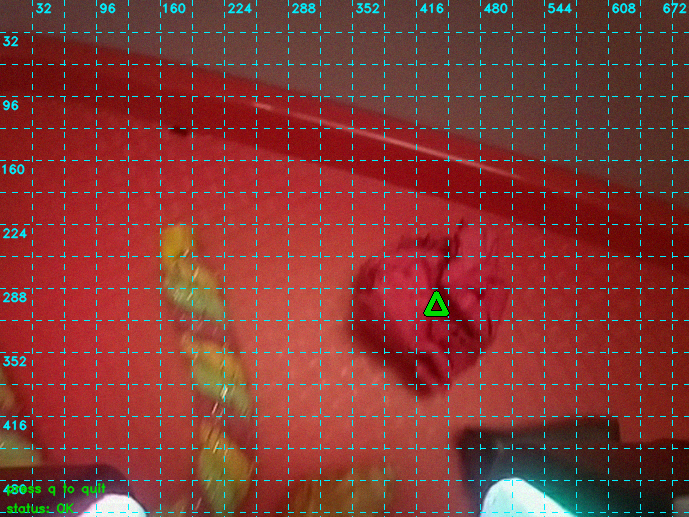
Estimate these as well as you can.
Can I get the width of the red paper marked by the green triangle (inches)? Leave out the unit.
2.0
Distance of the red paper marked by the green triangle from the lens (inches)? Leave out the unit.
5.7
